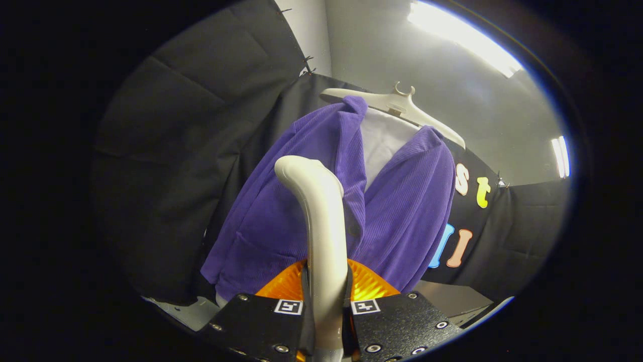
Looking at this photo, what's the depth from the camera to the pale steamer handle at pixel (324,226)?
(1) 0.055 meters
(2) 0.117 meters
(2) 0.117 meters

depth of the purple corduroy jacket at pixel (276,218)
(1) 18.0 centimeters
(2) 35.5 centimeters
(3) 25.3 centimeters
(3) 25.3 centimeters

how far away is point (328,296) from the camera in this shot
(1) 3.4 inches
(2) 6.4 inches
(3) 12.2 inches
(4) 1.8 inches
(1) 3.4 inches

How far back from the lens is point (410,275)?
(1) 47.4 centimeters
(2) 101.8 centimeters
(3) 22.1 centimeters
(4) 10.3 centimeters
(3) 22.1 centimeters

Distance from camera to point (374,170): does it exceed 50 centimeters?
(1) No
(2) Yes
(1) No

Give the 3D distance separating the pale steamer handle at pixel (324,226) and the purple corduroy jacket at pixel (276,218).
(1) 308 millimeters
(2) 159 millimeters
(2) 159 millimeters

